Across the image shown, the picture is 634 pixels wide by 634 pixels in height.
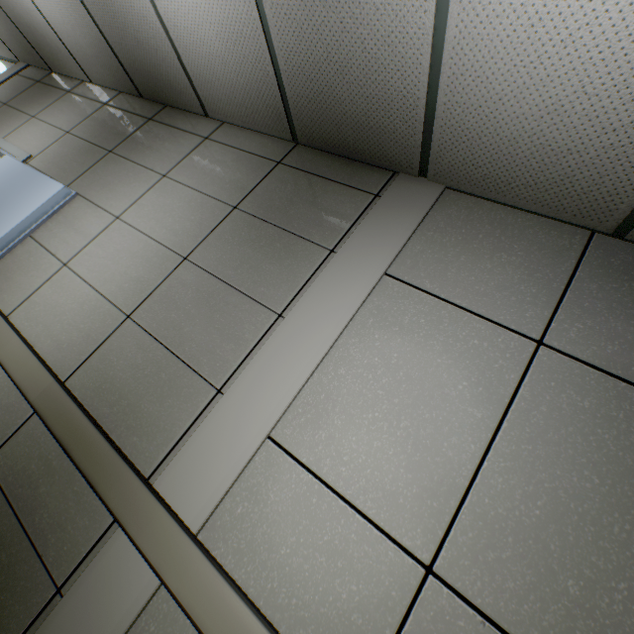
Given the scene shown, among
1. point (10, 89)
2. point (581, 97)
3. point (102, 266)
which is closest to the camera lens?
point (581, 97)

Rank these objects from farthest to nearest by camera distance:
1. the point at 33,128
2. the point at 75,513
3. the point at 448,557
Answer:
the point at 33,128
the point at 75,513
the point at 448,557

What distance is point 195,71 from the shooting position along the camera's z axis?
2.38m

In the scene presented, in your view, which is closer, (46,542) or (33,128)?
(46,542)

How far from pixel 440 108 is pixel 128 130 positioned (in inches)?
112

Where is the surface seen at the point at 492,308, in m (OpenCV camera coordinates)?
(0.83, -0.04, 1.49)

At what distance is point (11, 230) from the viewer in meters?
2.16

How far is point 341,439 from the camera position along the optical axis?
135 centimetres

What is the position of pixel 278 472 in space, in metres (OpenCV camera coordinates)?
(-0.16, 0.66, 1.34)

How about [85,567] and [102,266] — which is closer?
[85,567]

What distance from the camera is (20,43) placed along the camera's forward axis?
12.8 feet

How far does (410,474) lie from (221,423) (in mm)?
844

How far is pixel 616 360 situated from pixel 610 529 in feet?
2.07

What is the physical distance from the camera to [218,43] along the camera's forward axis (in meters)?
2.04

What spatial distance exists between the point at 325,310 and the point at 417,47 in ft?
4.07

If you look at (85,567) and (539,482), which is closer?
(539,482)

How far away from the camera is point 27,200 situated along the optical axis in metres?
2.33

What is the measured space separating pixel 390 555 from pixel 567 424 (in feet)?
2.73

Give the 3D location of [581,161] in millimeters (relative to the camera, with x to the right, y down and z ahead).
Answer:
(1137, -665, 1360)

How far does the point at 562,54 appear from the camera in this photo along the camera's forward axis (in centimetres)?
114

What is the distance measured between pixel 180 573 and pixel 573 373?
1730 mm

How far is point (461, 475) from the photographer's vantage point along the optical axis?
1212 mm

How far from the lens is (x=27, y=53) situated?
4035mm
